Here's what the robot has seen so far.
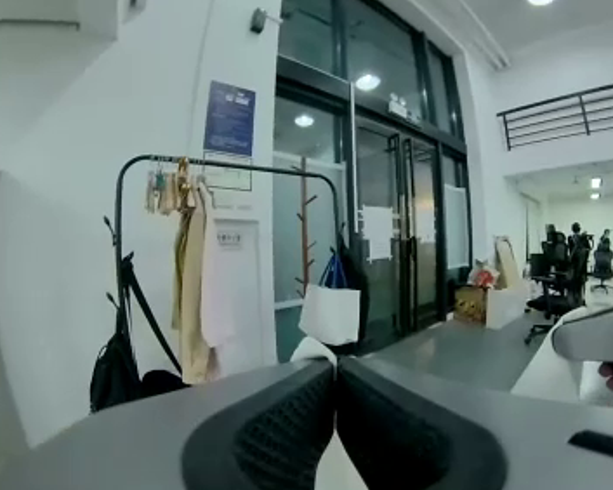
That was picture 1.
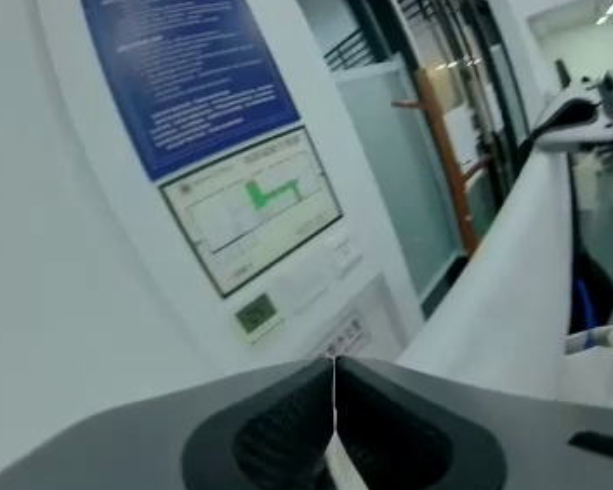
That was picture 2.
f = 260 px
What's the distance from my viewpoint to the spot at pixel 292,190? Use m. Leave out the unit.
0.50
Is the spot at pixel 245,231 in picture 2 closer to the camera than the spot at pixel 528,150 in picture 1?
yes
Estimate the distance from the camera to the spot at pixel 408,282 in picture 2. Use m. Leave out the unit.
0.73
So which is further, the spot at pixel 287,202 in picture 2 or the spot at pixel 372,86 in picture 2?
spot at pixel 372,86 in picture 2
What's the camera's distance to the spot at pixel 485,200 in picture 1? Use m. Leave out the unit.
3.70
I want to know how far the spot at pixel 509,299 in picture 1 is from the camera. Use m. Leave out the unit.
3.13
